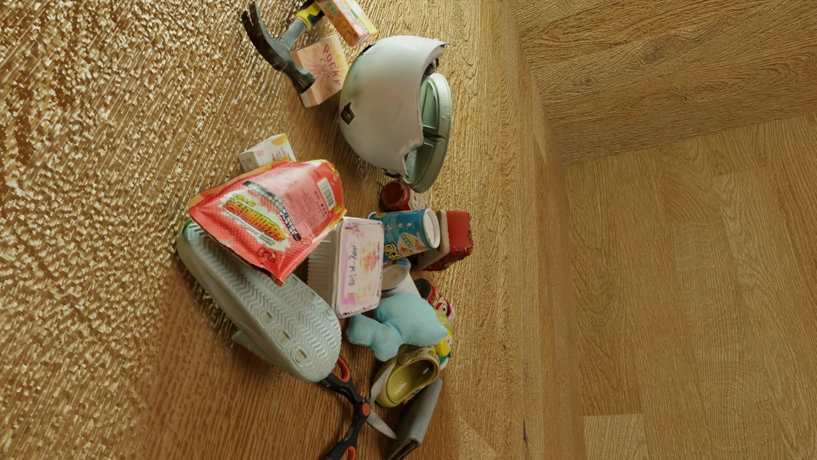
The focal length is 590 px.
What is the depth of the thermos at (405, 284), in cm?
104.9
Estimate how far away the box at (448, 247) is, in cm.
112.3
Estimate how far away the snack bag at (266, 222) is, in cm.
67.8
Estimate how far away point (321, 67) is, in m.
0.933
